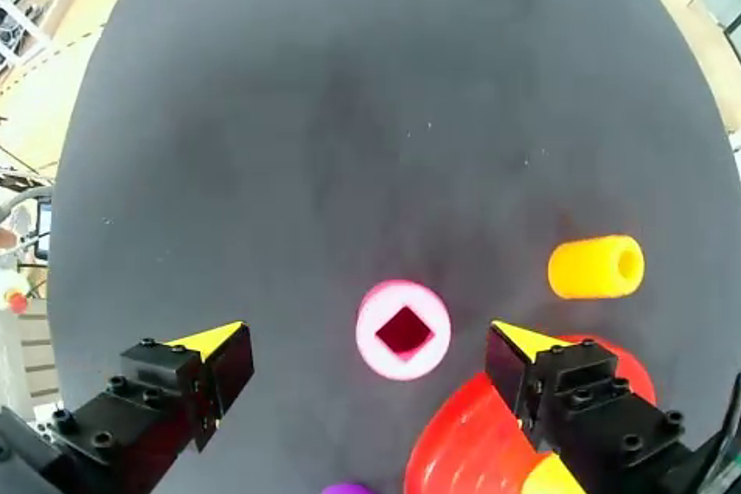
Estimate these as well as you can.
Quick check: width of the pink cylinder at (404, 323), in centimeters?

Approximately 3.3 cm.

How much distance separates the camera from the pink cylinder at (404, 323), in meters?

Approximately 0.111 m.

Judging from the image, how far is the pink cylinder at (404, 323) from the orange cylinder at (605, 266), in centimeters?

Approximately 9.3 cm.

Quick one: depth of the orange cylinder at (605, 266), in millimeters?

Approximately 121 mm.

